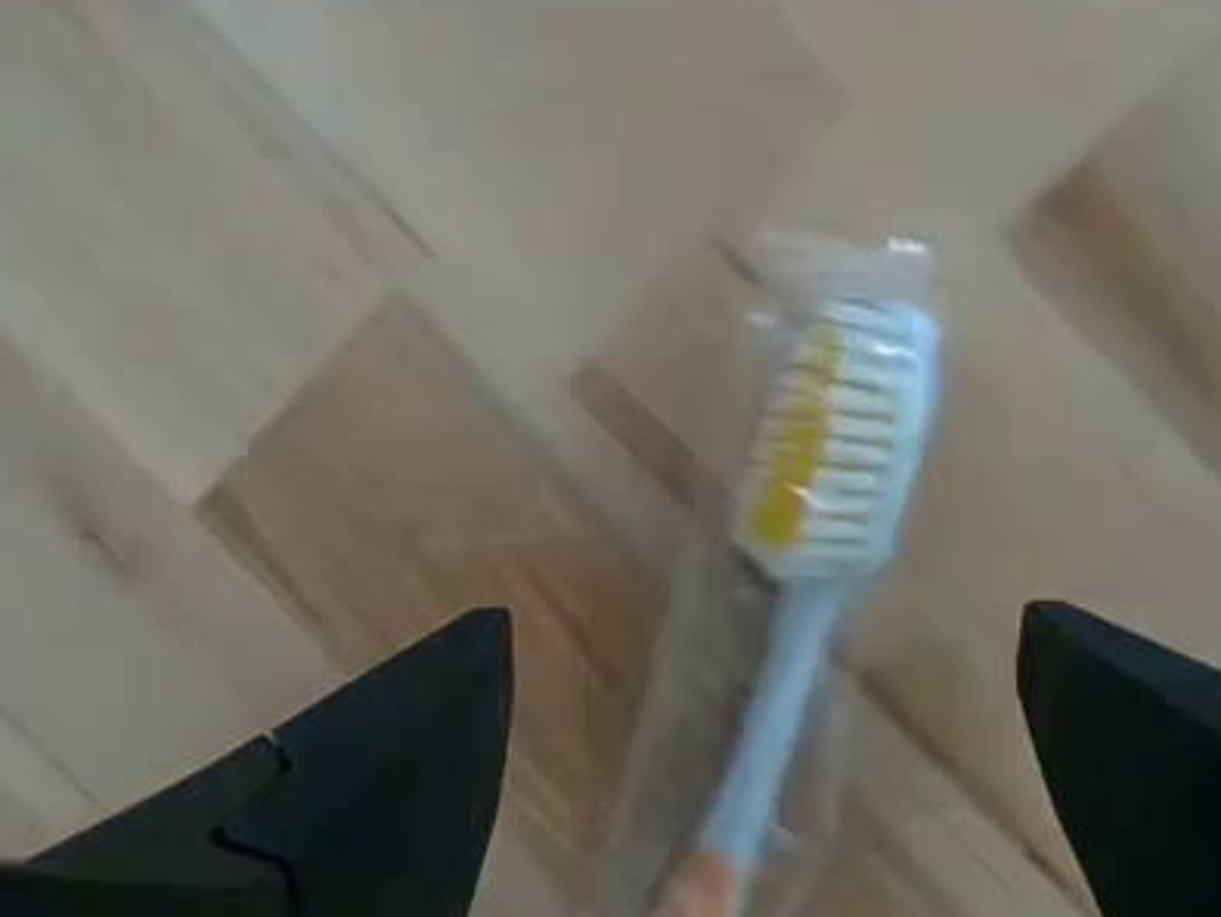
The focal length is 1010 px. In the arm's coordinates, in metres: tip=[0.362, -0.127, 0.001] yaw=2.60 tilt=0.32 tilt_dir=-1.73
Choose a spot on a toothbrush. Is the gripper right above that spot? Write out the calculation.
Toothbrush: pixel (844, 425)
Going straight down, the gripper lands at: (787, 620)
Error right in the picture ≈ 0.006 m
Error up in the picture ≈ 0.023 m
Picture right, in the arm's axes = (cos(yaw), sin(yaw)) = (cos(2.60), sin(2.60)) = (-0.857, 0.516)
Picture up, in the arm's axes = (-sin(yaw), cos(yaw)) = (-0.516, -0.857)
Move = error right * picture right + error up * picture up = 0.006 * (-0.857, 0.516) + 0.023 * (-0.516, -0.857) = (-0.017, -0.017) m
New position = tip + move = (0.362, -0.127) + (-0.017, -0.017) = (0.345, -0.144) m
Length of the move = sqrt((-0.017)^2 + (-0.017)^2) = 0.024 m
Lined up (within 0.02 m)? 0.024 >= 0.02, so no
